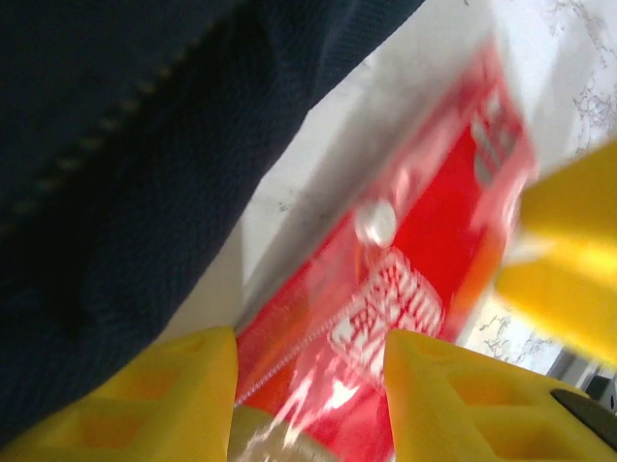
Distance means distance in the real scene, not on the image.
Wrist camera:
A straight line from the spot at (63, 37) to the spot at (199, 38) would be 28 millimetres long.
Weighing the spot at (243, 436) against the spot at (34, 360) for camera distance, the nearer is the spot at (34, 360).
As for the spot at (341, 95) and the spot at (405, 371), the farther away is the spot at (341, 95).
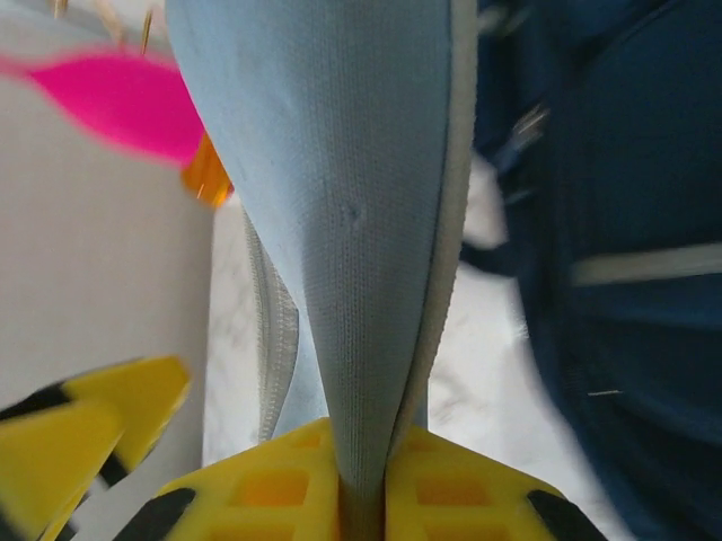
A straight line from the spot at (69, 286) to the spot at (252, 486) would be 693 millimetres long.
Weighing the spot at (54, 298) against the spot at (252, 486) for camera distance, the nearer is the spot at (252, 486).
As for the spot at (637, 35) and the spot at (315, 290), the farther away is the spot at (637, 35).
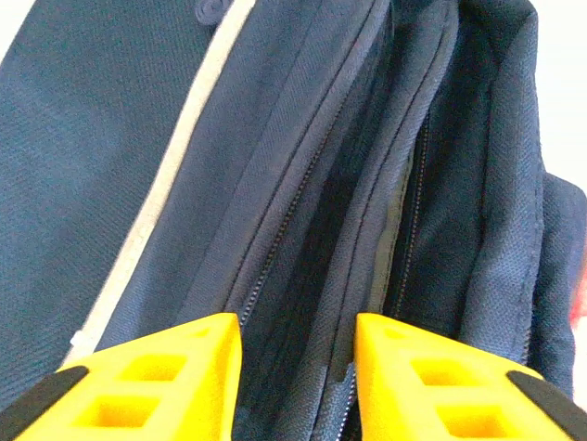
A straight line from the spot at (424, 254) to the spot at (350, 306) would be 43 millimetres long.
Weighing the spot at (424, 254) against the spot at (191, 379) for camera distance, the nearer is the spot at (191, 379).
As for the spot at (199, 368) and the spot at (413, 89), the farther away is the spot at (413, 89).
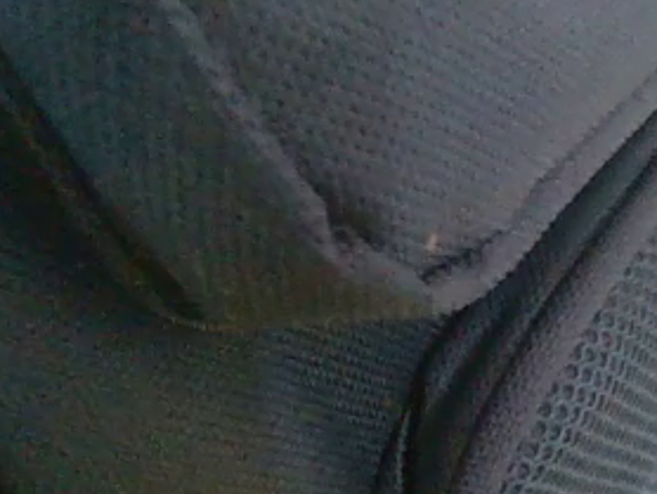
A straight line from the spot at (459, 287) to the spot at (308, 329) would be 14 millimetres long.
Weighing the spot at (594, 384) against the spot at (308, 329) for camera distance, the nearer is the spot at (308, 329).
